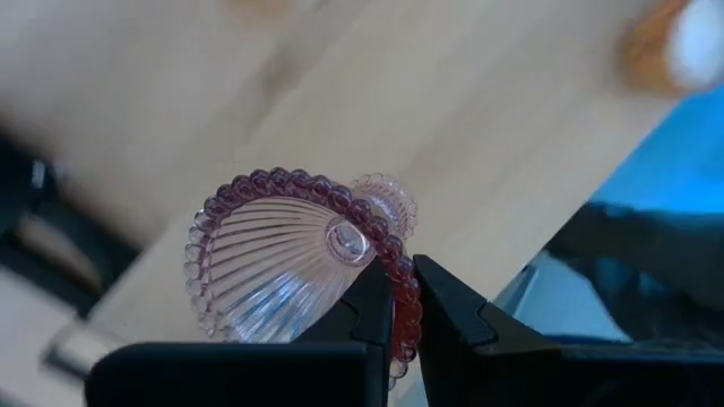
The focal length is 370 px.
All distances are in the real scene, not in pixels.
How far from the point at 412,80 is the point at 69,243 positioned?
0.320m

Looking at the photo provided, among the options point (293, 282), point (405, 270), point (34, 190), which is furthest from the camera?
point (34, 190)

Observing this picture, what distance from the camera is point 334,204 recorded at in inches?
3.63

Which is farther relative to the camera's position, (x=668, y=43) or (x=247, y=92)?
(x=247, y=92)

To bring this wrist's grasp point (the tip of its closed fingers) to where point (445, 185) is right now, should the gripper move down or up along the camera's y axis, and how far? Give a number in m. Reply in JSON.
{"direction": "up", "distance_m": 0.033}

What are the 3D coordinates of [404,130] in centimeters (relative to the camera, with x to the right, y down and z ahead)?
(2.3, -4.6, 21.9)

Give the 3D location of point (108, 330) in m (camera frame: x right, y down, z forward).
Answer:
(-0.150, 0.072, 0.211)

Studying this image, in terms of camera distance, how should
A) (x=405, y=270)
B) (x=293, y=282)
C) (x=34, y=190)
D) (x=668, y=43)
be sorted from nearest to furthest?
(x=405, y=270) < (x=293, y=282) < (x=668, y=43) < (x=34, y=190)

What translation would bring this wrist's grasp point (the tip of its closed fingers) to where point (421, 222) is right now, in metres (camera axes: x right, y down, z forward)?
(0.026, -0.009, 0.127)

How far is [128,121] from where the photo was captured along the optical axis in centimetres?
31.6

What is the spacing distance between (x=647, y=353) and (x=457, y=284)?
0.049 meters

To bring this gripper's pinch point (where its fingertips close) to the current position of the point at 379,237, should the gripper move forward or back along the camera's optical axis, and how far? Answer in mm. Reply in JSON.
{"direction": "back", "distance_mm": 24}

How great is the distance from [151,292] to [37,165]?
17.7 cm

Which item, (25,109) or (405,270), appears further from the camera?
(25,109)

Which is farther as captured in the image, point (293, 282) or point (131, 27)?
point (131, 27)

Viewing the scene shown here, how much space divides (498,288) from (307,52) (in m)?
0.258

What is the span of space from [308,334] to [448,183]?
187 mm

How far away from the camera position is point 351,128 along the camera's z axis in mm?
212

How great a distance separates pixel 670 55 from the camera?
8.16 inches

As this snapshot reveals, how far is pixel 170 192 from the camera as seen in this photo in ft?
1.107

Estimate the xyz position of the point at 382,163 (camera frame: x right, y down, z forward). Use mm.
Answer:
(10, -26, 221)

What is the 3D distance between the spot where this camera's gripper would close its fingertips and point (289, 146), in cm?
12.3

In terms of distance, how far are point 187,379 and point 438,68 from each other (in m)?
0.212

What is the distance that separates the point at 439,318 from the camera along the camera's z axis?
0.072m

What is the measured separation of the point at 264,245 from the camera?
122 millimetres

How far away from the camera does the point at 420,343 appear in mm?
88

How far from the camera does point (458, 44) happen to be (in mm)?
212
